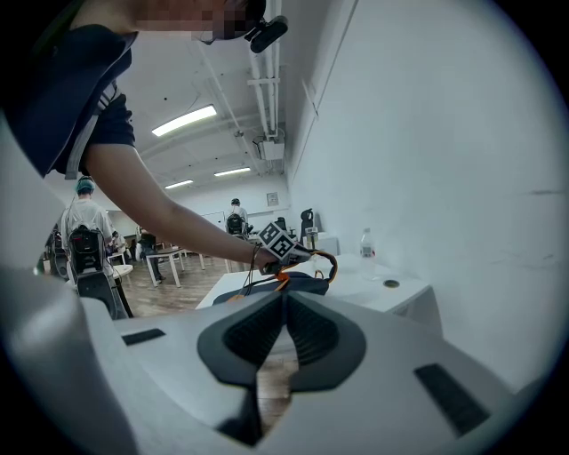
Query: I need to know which of the surface at column 192, row 180 and the surface at column 202, row 285 is farther from the camera.
Result: surface at column 192, row 180
Query: Depth order question: does the surface at column 360, row 276 come after the surface at column 242, row 108 going away from the camera? Answer yes or no.
Result: No
Query: depth of the surface at column 362, row 281
Report lengths in cm. Number only.
Result: 49
Query: What distance is the surface at column 295, row 214 from the camera at? Report lengths in cm. Number only.
Result: 399
Query: How far back from the lens is the surface at column 248, row 159? Report lengths in cm. Number only.
Result: 405
Query: The surface at column 202, row 285 and the surface at column 362, row 281: distance? Report lengths in cm. Number only.
Result: 274
Query: Estimate, in the real 3D scene, the distance from the surface at column 242, row 108 to the surface at column 192, row 180. Report lengths in cm. Number only.
Result: 316
